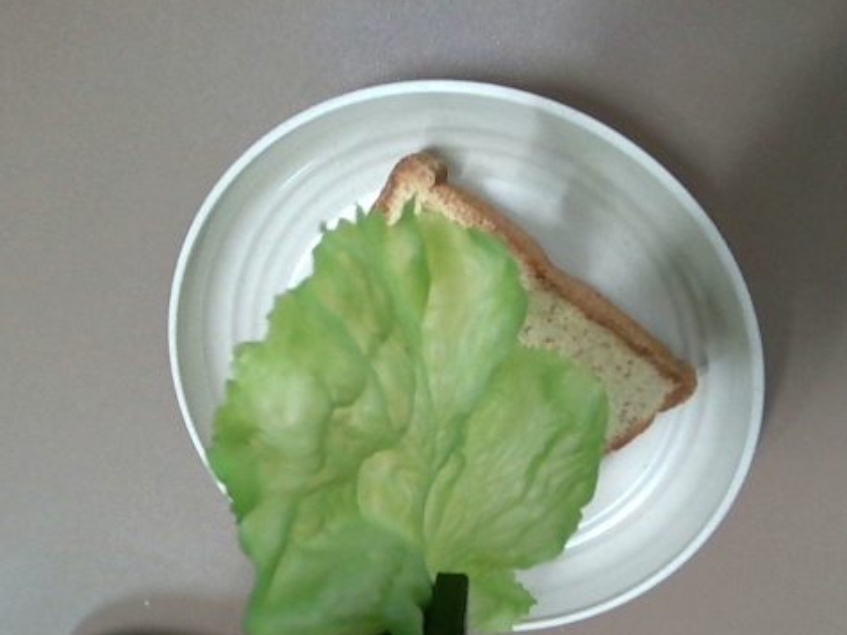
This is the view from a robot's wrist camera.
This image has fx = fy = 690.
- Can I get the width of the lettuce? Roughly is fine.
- 8 cm
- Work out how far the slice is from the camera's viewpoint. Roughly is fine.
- 22 cm
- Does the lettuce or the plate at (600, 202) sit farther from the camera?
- the plate
